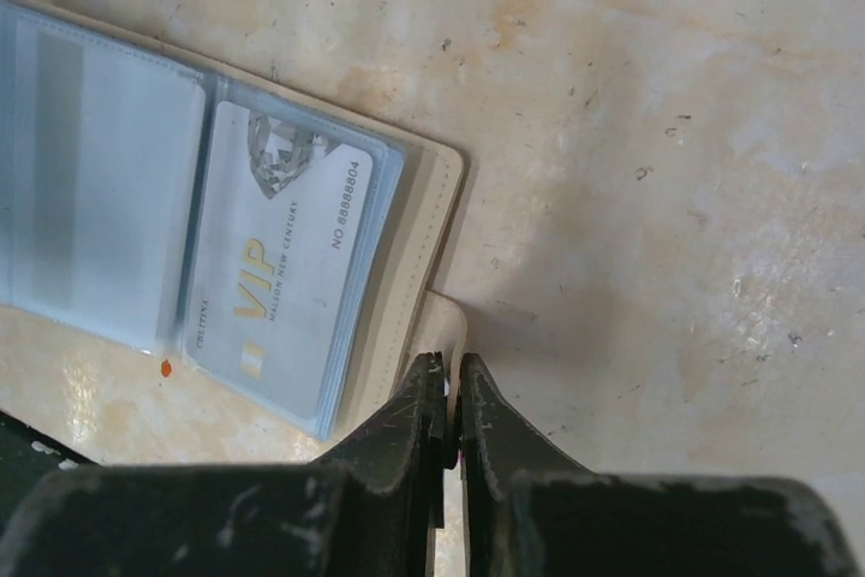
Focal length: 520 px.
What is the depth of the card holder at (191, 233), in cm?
17.1
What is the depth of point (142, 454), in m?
0.21
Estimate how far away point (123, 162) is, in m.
0.16
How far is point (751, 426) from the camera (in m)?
0.14
